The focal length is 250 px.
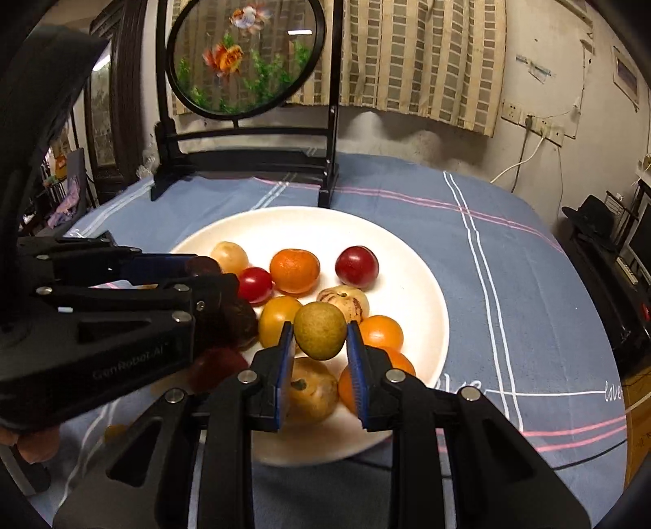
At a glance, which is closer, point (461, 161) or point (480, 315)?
point (480, 315)

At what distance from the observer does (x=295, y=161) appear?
394 millimetres

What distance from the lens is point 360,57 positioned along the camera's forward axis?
2.215ft

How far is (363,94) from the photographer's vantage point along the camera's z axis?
2.591ft

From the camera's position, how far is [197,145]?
110.8 cm

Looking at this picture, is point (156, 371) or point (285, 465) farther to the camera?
point (285, 465)

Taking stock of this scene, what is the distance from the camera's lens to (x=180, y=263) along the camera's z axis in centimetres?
13.5

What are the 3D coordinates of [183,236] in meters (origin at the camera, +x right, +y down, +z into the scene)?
(-0.180, -0.038, 0.288)

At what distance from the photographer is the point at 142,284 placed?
119mm

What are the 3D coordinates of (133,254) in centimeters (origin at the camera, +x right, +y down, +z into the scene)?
(-10.6, -0.7, 11.2)

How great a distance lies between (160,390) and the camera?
0.405 feet

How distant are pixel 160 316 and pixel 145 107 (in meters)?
1.703

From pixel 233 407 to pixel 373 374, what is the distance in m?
0.048

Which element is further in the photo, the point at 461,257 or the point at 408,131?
the point at 408,131

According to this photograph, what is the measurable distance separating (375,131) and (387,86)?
22.1cm

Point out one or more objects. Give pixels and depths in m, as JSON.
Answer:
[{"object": "small green fruit", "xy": [320, 331], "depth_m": 0.109}]

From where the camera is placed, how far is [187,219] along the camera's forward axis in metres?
0.320

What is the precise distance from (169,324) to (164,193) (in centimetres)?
45.8
